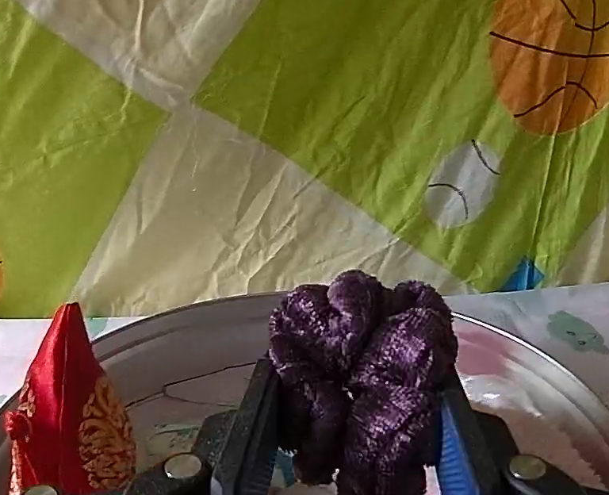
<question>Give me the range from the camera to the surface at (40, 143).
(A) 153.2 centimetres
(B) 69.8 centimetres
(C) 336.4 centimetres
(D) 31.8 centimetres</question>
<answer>D</answer>
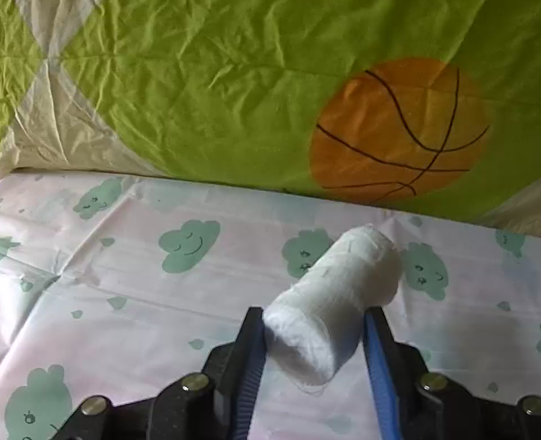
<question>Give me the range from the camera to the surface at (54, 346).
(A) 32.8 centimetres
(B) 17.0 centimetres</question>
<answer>B</answer>
